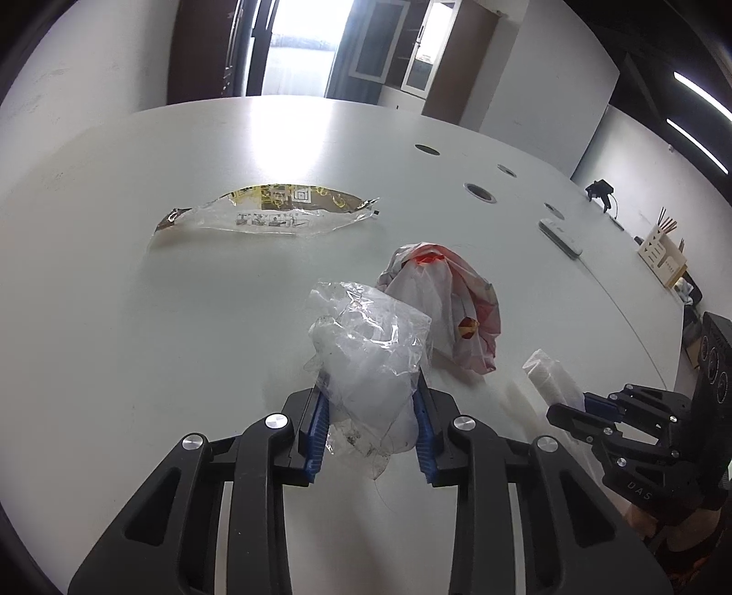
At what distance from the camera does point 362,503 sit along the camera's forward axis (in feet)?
0.383

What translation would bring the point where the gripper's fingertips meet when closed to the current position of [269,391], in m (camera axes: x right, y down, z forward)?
(-0.055, 0.015, 0.015)

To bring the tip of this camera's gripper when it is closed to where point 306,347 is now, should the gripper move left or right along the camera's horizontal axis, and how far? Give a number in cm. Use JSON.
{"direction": "left", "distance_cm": 3.8}

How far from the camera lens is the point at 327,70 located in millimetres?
2053

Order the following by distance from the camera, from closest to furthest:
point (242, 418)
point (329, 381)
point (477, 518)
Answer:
point (477, 518)
point (329, 381)
point (242, 418)

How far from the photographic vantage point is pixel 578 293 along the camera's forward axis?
1.011 ft

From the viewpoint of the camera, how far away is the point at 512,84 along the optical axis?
165.8cm

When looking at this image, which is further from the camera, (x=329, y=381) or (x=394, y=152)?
(x=394, y=152)

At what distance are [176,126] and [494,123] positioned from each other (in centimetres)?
253.5

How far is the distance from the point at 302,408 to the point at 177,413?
89 mm

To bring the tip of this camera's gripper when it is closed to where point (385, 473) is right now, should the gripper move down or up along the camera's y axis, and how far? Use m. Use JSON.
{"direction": "down", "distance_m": 0.056}

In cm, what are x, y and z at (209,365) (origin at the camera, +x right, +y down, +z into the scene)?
(-9.4, 3.7, 14.3)

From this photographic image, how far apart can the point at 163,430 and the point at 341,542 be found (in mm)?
110

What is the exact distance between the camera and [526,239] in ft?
1.182

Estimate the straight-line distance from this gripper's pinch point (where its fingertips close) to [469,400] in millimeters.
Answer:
84

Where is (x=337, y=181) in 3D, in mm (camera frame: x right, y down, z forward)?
(-38, -149, 321)

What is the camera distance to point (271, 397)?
0.143 metres

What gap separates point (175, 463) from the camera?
56 mm

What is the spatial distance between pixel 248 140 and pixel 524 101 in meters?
2.691

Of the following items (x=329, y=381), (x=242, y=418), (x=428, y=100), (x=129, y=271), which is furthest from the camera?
(x=428, y=100)

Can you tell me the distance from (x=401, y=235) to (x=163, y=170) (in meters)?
0.324

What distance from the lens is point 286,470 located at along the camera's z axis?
0.219 ft

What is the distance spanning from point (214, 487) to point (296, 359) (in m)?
0.104

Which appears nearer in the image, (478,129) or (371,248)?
(371,248)

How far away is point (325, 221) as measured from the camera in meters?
0.243

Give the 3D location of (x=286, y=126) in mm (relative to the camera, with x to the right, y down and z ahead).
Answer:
(-156, -335, 439)

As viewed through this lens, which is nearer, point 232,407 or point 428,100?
point 232,407
